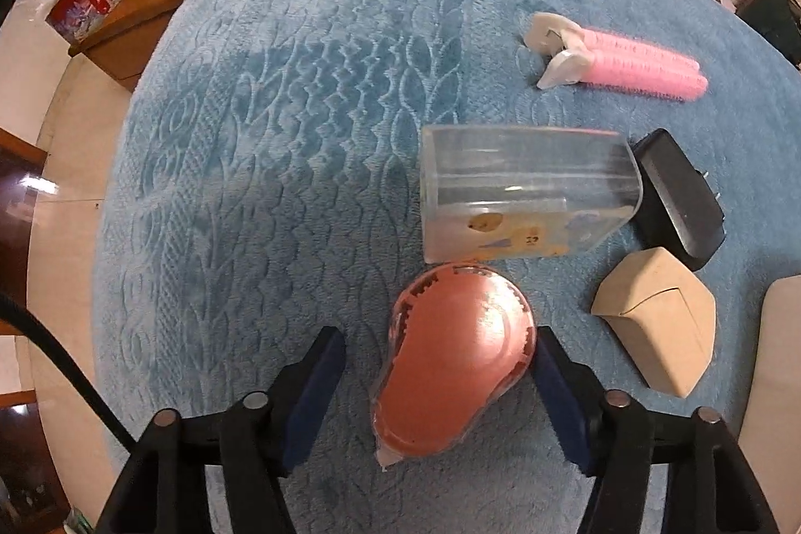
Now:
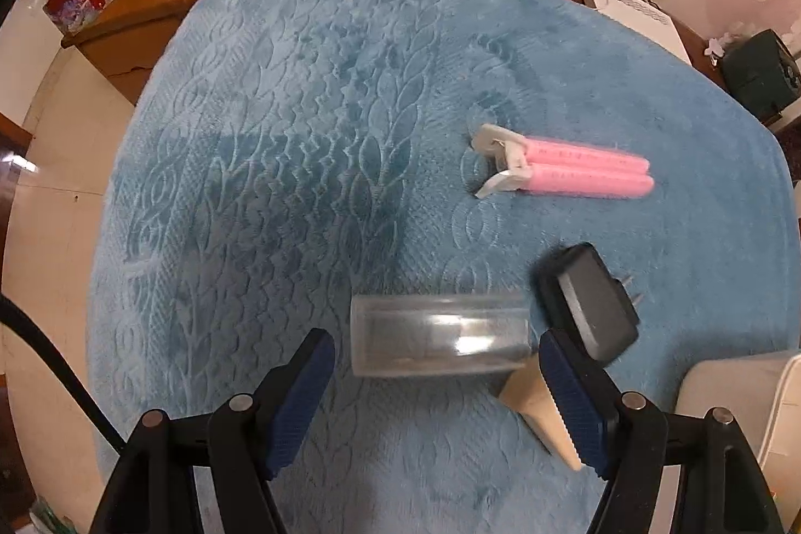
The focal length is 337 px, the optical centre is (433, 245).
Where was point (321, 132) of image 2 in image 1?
[362, 35]
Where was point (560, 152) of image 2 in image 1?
[616, 43]
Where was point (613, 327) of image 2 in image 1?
[703, 218]
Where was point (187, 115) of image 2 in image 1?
[211, 43]
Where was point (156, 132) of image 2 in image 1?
[176, 65]
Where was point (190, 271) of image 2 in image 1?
[212, 191]
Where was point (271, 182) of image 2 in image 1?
[308, 85]
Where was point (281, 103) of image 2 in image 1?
[315, 17]
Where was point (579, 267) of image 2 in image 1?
[659, 151]
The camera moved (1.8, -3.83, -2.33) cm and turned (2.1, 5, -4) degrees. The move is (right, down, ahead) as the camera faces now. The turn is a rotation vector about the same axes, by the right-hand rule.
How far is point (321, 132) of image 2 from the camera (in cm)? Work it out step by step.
Same point in image 1: (362, 35)
Lens distortion: too large to triangulate
Estimated depth ≈ 15.6 cm
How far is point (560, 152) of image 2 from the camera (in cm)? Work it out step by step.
Same point in image 1: (616, 43)
Lens distortion: too large to triangulate
Estimated depth ≈ 15.3 cm
